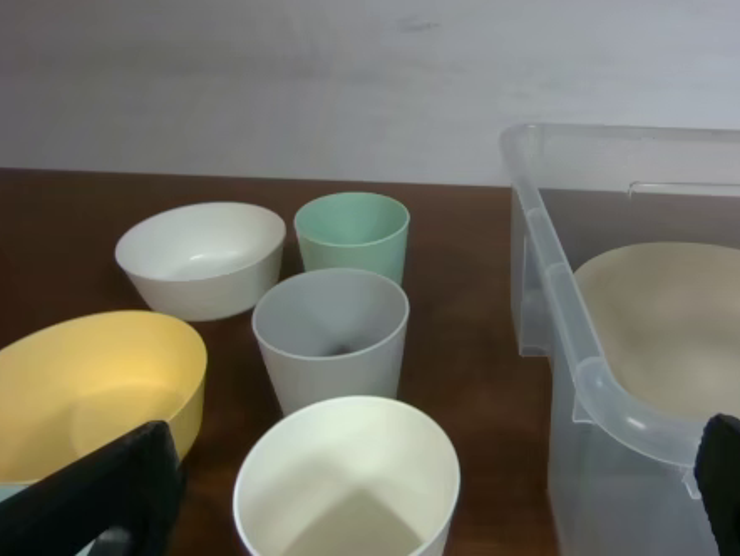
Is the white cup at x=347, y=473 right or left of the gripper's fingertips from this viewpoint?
Left
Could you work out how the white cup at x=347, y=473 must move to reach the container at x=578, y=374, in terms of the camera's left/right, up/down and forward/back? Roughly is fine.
0.08 m to the right / 0.06 m up / 0.07 m back
